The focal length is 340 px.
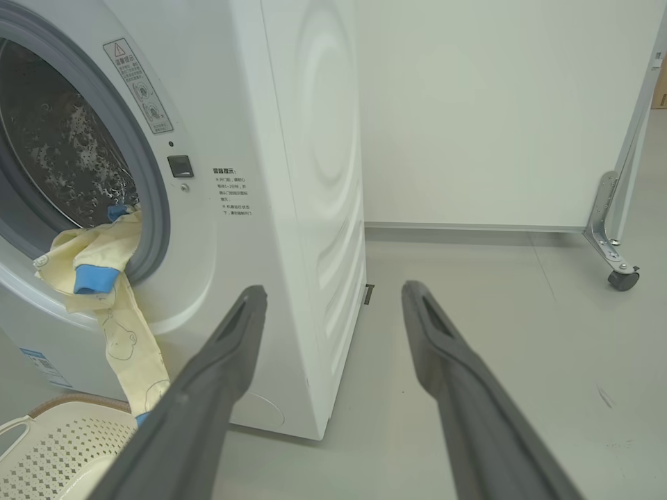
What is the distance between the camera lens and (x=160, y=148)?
0.33 meters

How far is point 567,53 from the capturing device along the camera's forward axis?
680 mm

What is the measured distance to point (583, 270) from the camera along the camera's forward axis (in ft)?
2.70

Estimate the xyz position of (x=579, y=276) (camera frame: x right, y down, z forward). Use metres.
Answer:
(0.590, 0.064, 0.804)

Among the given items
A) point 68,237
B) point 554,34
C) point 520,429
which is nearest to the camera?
point 520,429

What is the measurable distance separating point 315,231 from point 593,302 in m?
0.68

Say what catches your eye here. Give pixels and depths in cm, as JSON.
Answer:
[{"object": "white washing machine", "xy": [301, 209], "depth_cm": 38.2}, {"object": "caster", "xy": [618, 278], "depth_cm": 74.5}, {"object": "cream basket", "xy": [38, 451], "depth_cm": 49.1}]

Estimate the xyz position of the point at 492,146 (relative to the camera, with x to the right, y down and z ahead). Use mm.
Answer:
(377, -244, 799)

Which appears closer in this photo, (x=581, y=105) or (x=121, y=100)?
(x=121, y=100)

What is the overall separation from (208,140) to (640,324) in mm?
858

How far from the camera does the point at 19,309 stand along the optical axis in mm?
531

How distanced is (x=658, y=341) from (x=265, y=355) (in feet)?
2.43

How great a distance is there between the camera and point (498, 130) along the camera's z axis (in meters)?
0.78

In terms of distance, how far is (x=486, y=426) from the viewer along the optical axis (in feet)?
0.21

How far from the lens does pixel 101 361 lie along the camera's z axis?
555 millimetres

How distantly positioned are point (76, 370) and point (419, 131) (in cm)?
85.2

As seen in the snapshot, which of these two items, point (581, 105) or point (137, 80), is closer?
point (137, 80)

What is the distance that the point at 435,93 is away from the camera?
2.495 ft
